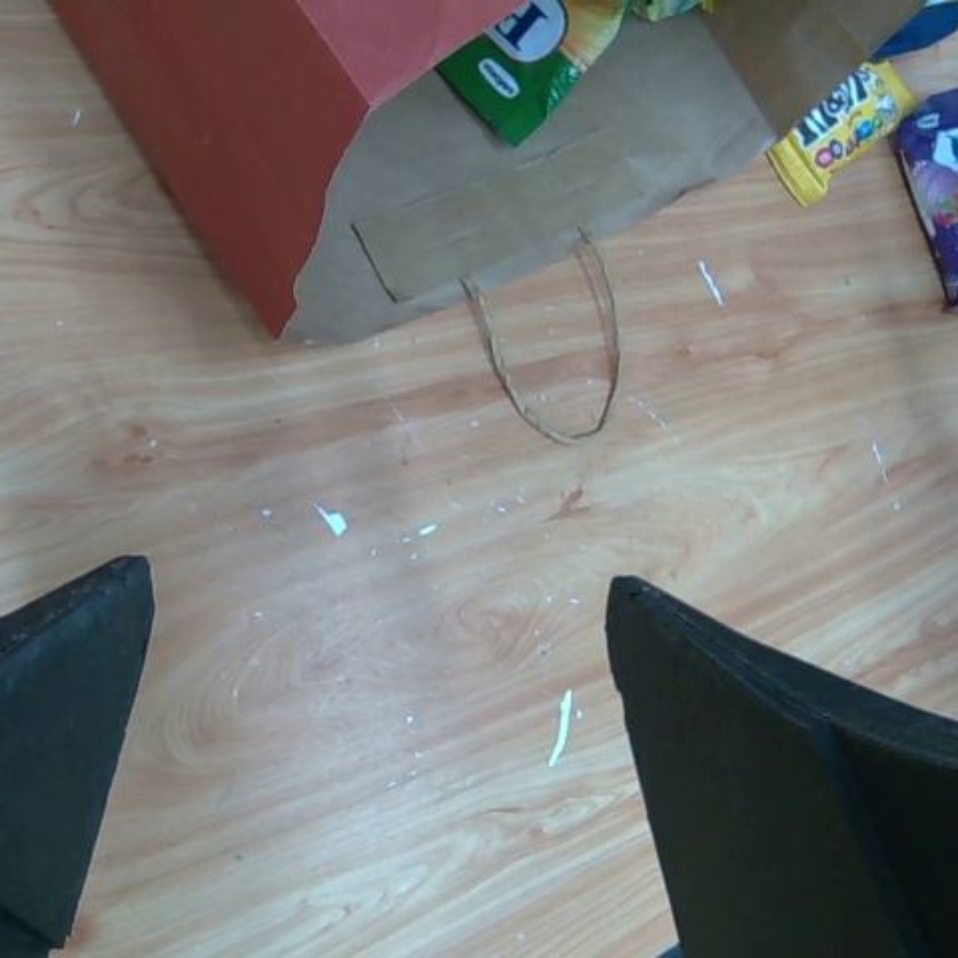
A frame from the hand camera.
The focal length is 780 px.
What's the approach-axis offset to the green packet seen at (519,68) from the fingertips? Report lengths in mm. 313 millimeters
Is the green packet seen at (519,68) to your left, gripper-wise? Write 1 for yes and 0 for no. 0
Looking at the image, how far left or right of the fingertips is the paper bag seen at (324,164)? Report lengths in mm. Left by 15 millimeters
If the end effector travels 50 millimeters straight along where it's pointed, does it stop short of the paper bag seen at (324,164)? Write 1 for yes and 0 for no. 1
